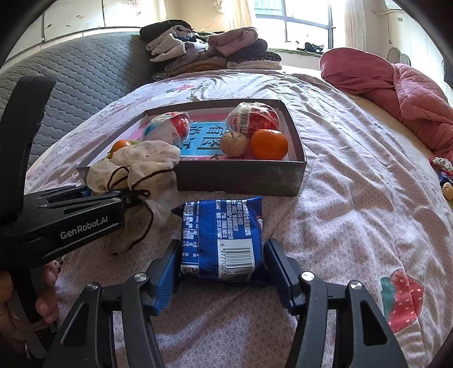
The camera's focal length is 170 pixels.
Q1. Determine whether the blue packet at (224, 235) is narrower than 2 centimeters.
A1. No

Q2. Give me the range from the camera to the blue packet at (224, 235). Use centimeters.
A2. 10.7

